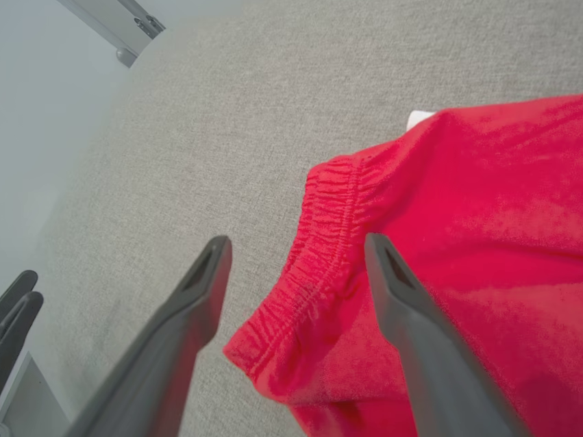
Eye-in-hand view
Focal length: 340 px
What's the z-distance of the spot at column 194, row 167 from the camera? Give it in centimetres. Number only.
27.6

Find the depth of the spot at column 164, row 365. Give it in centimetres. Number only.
6.7

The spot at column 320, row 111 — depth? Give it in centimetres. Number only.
22.2

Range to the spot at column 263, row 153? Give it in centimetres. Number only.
23.5

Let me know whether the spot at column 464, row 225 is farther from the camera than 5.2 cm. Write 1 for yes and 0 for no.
1

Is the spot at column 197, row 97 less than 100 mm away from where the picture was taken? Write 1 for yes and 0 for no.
0

